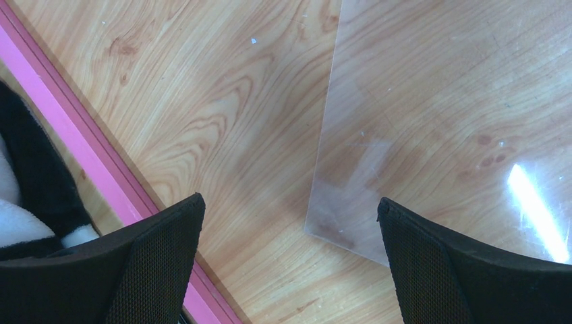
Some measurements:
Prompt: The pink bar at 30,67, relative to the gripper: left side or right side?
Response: Left!

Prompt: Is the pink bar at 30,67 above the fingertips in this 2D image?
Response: Yes.

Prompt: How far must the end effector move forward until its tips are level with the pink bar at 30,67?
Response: Something like 9.4 cm.

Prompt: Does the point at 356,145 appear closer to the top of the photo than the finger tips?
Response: Yes.

